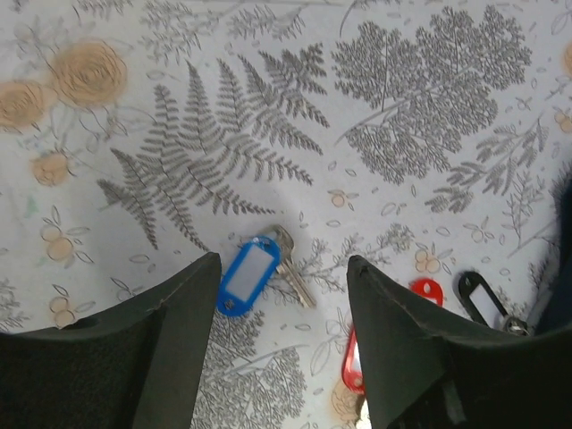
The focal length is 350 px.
> Would a block dropped immediately to the image-right of the red tag at (x=427, y=288) crowd the space between the red tag at (x=427, y=288) and the blue-tagged key at (x=256, y=261)?
no
> If a cover slid in from the right edge of the image, would the red tag at (x=427, y=288) be hidden before or after the blue-tagged key at (x=256, y=261)?
before
